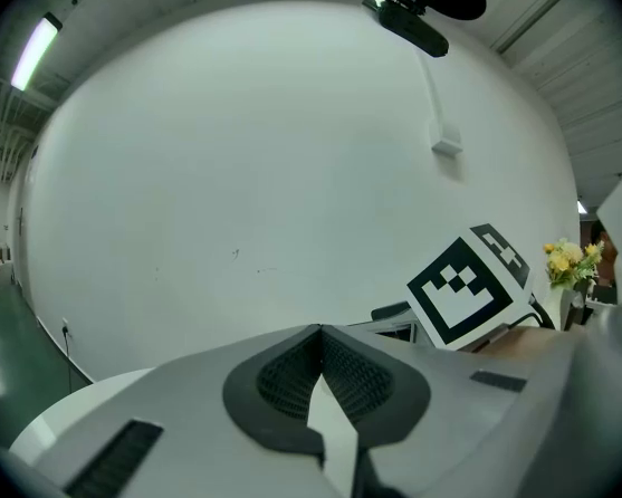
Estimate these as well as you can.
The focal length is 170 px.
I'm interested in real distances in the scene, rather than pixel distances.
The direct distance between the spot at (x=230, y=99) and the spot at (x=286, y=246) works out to 45.0 cm.
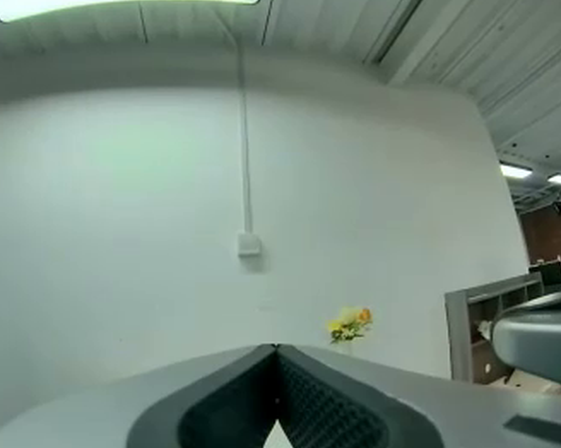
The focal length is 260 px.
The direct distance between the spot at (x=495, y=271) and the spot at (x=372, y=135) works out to 119.0 cm.
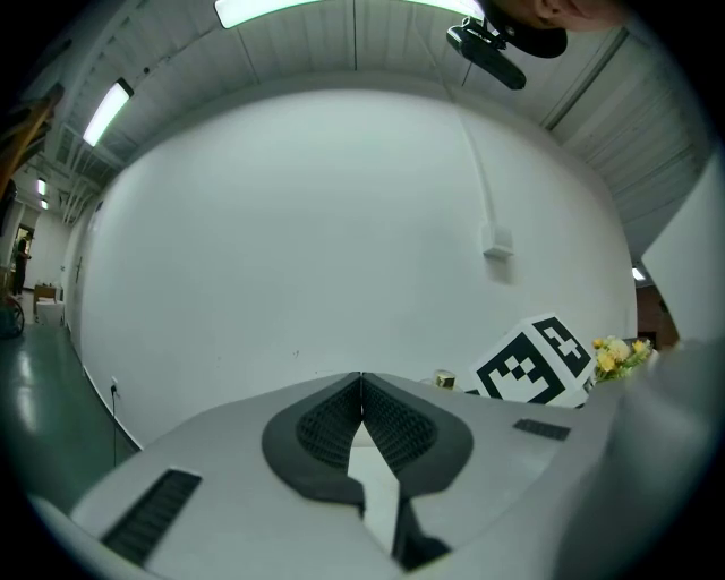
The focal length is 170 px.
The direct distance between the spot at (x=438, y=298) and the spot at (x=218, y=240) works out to 68.3 cm.
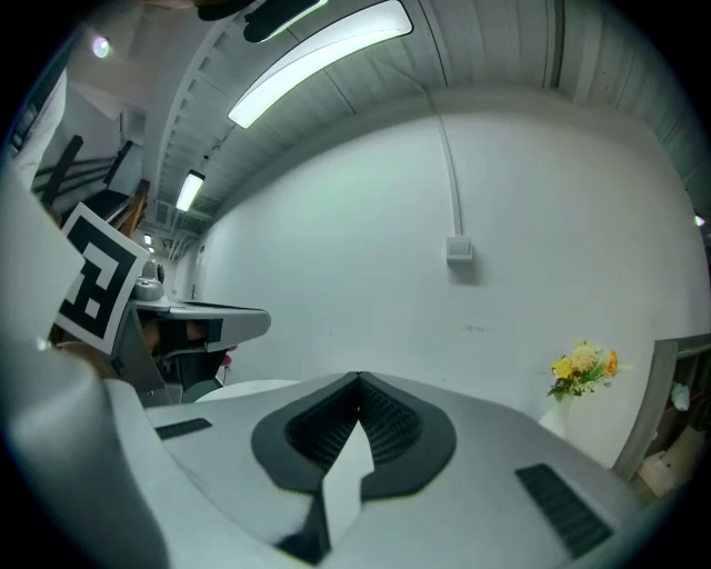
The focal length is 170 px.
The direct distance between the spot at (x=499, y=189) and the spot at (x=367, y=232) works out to 59.1 cm.
